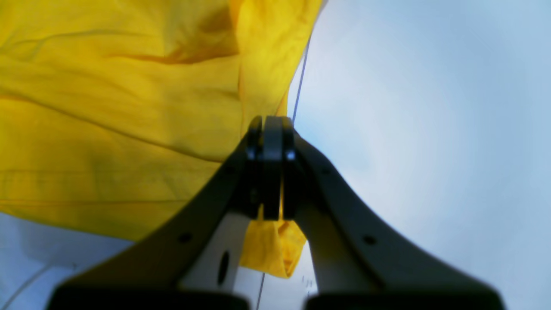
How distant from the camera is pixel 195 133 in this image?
0.17m

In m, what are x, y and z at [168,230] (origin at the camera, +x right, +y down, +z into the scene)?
(-0.028, 0.019, 0.060)

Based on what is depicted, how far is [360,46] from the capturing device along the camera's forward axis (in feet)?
0.57

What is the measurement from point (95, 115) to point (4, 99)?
0.06 m

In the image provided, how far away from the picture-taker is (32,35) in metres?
0.16

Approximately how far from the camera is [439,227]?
0.18 metres

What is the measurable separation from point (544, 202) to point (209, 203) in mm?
259

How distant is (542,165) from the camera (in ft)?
0.59

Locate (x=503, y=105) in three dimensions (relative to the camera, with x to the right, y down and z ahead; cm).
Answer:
(17.5, -3.8, 17.9)

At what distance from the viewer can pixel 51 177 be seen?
0.565 ft

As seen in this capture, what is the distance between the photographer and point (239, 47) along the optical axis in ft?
0.54

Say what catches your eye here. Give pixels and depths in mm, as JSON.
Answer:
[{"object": "t-shirt", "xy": [107, 107], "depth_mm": 168}]

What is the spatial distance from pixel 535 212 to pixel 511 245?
0.03 metres

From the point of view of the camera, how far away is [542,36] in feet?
0.58

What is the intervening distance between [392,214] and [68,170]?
246mm
